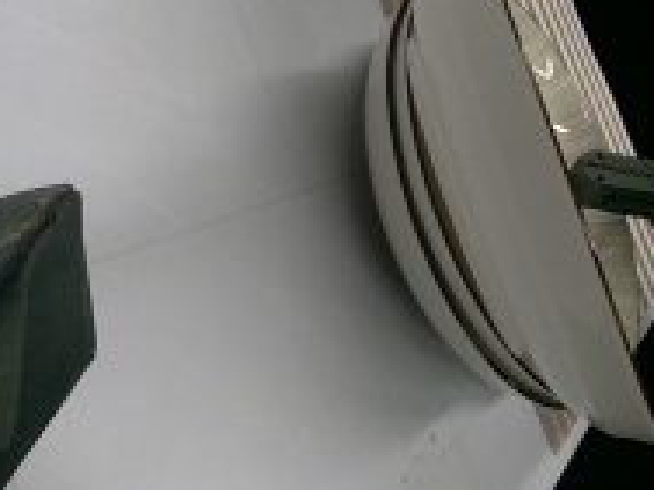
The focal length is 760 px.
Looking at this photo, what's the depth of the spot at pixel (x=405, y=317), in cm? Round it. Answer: The camera is 27 centimetres from the spot at pixel (x=405, y=317).
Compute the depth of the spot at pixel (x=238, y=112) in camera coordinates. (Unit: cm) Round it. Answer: I'd estimate 23 centimetres.
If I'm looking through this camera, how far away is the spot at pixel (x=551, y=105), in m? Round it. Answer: Estimated at 0.36 metres.
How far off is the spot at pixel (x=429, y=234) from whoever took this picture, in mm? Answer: Close to 232 millimetres.
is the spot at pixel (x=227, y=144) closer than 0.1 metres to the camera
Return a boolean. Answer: false
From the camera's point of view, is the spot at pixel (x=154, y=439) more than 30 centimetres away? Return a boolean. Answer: false
